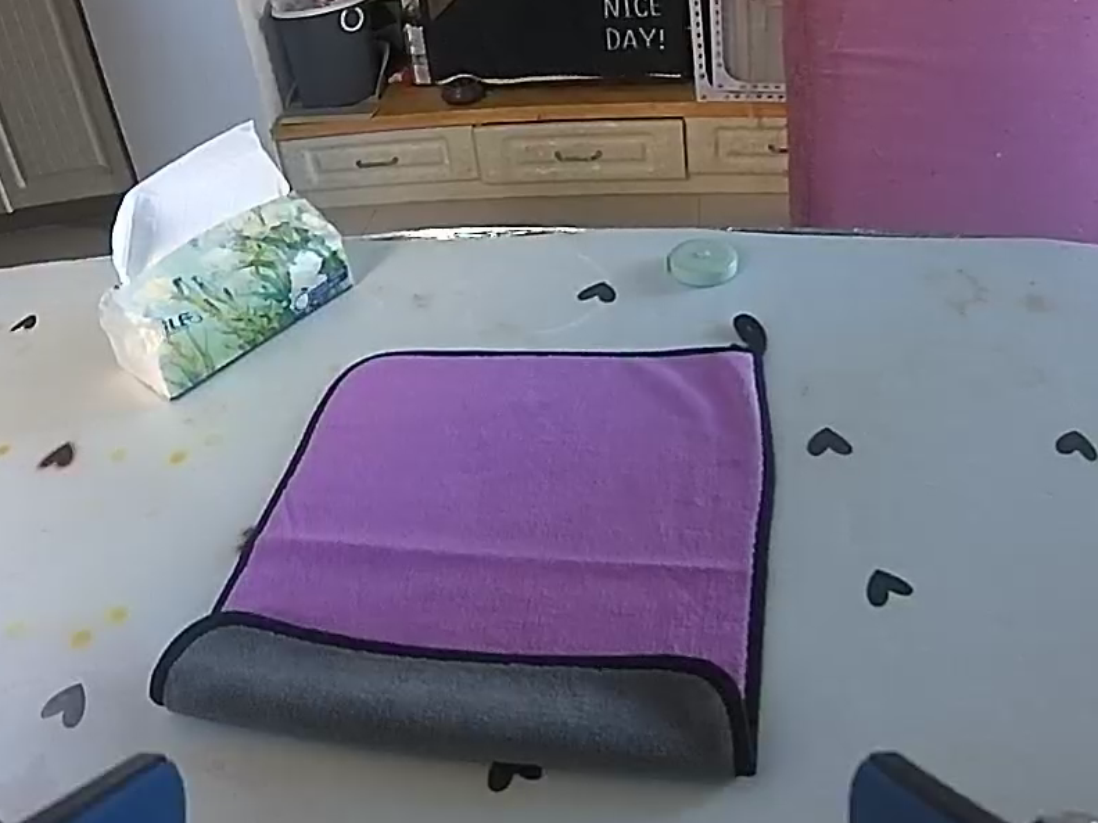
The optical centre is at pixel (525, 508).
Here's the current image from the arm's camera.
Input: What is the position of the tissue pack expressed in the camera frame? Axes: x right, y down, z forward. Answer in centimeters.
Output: (-19.6, -16.8, 71.2)
